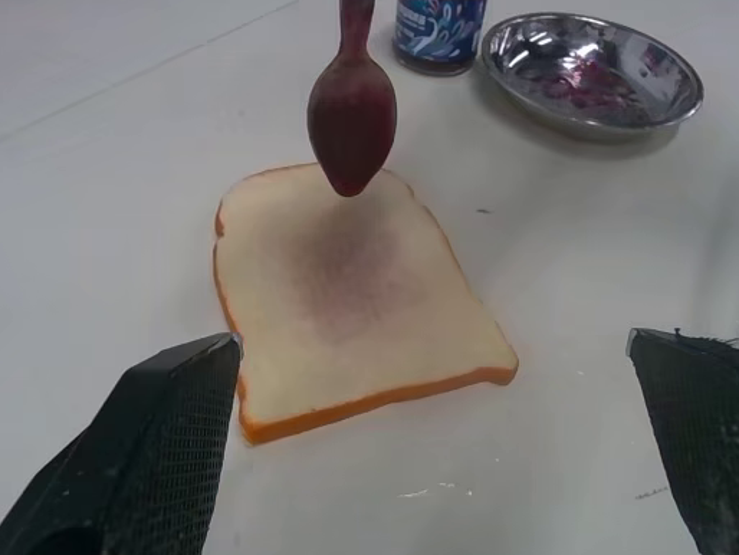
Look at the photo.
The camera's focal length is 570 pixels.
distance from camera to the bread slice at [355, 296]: 23.6 cm
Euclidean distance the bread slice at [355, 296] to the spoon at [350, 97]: 9.2 cm
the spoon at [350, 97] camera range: 16.6 cm
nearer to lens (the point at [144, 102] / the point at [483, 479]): the point at [483, 479]
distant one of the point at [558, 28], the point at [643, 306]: the point at [558, 28]
